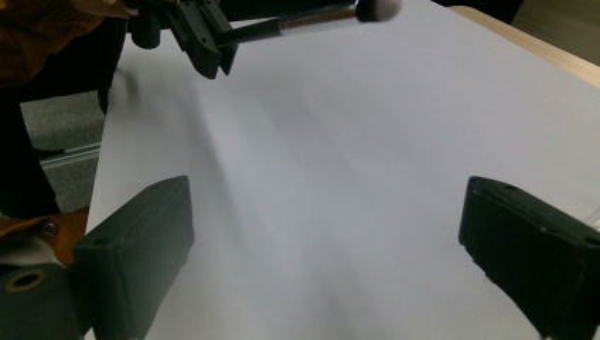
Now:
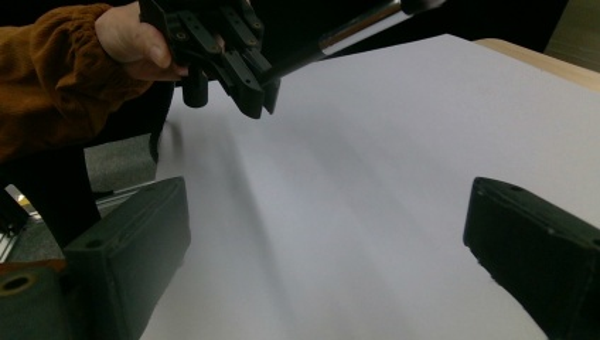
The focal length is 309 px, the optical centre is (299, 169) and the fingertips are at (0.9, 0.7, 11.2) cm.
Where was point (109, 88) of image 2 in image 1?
[48, 19]
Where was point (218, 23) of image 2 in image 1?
out of view
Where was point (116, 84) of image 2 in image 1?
[57, 15]
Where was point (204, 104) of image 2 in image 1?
[156, 46]
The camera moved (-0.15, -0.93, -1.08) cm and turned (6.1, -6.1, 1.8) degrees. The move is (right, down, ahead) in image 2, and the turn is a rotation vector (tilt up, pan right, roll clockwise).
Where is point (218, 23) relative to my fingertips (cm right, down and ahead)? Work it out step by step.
In image 1: out of view, so can't triangulate
Depth by eye ≈ 22.2 cm
Right of the camera = (x − centre x) × depth ÷ focal length = (218 − 299) × 22.2 ÷ 309 = -5.8 cm
Down from the camera = (y − centre y) × depth ÷ focal length = (23 − 169) × 22.2 ÷ 309 = -10.5 cm
From the fingertips = (right, down, depth) − fingertips = (-5.8, -10.5, 22.2) − (0.9, 0.7, 11.2) = (-6.7, -11.2, 11.0) cm
Is that point where the fingertips would close? no
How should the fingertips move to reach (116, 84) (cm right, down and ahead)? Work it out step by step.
In image 1: (57, 15)
Lens distortion: small
Without the rotation = (57, 15) rotated by (-6.1, 6.1, -1.8) degrees = (111, 69)
Disparity in y = 69 − 84 = -15 px
Pixels from centre = 69 − 169 = -100 px
Depth = (focal length × move down − pixels from centre × move ahead) ÷ disparity = (309 × (-0.93) − (-100) × (-1.08)) ÷ (-15) = (-287.37 − 108) ÷ (-15) = -395.37 ÷ (-15) = 26.4 cm
Right of the camera = (x − centre x) × depth ÷ focal length = (116 − 299) × 26.4 ÷ 309 = -15.6 cm
Down from the camera = (y − centre y) × depth ÷ focal length = (84 − 169) × 26.4 ÷ 309 = -7.3 cm
From the fingertips = (right, down, depth) − fingertips = (-15.6, -7.3, 26.4) − (0.9, 0.7, 11.2) = (-16.5, -8.0, 15.2) cm
Is that point where the fingertips would close? no
